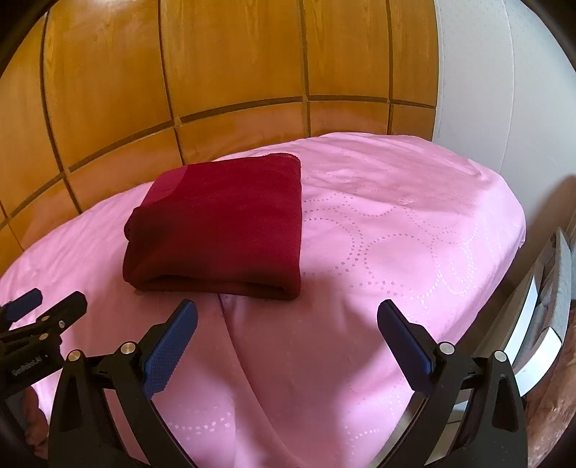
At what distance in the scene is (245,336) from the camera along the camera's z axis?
21.4 cm

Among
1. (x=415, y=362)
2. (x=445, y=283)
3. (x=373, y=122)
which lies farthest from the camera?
(x=373, y=122)

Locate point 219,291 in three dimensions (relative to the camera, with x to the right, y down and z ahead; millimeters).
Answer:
(-78, 58, 242)

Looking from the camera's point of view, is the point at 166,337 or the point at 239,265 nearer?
the point at 166,337

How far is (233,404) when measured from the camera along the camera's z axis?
0.15 m

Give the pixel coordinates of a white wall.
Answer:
[475, 79]

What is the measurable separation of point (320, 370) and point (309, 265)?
5.05 inches

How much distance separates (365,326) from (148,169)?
2.092ft

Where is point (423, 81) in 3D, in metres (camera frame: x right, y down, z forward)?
(0.625, -0.733, 0.683)

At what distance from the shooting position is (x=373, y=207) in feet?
1.14

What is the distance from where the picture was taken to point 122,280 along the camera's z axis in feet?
0.82

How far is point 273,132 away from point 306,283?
53.5 centimetres

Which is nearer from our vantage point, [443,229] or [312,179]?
[443,229]

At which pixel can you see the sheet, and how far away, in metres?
[238, 346], 0.204 metres

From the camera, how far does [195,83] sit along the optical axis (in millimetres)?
428

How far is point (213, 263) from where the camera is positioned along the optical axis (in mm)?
234

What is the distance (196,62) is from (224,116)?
0.18m

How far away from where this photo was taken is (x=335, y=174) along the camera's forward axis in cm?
46.1

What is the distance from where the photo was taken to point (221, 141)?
57.5cm
